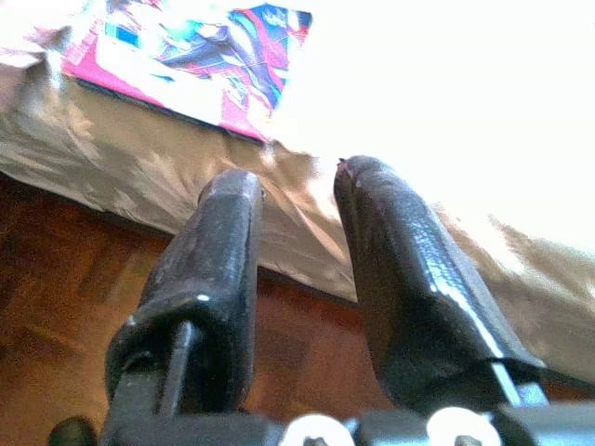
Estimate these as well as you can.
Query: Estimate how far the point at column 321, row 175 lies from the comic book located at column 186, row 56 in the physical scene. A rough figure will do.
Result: 17 centimeters
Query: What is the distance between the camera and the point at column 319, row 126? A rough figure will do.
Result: 35 centimeters
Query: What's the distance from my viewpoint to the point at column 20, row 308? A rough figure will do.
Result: 84 centimeters
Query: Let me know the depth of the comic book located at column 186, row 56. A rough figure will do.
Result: 36 centimeters
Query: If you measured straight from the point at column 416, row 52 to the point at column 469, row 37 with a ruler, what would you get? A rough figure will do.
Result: 6 centimeters
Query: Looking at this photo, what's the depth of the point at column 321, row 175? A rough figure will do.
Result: 35 centimeters
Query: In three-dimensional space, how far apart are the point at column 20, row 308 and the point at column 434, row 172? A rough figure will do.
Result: 92 centimeters
